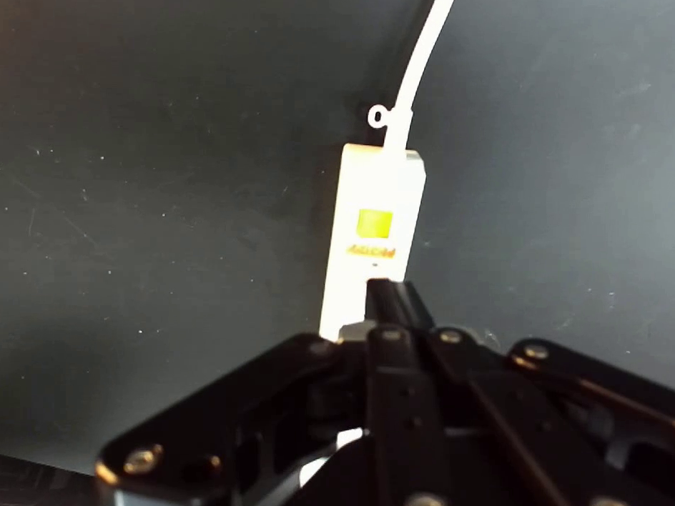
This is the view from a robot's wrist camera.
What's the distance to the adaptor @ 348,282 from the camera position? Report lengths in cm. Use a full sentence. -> The distance between the lens and the adaptor @ 348,282 is 36 cm.
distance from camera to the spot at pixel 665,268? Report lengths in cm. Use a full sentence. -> From the lens, the spot at pixel 665,268 is about 39 cm away.
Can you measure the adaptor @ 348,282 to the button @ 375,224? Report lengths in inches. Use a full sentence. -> Measured point to point, the adaptor @ 348,282 and the button @ 375,224 are 2 in apart.
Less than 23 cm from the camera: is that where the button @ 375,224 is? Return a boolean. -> false
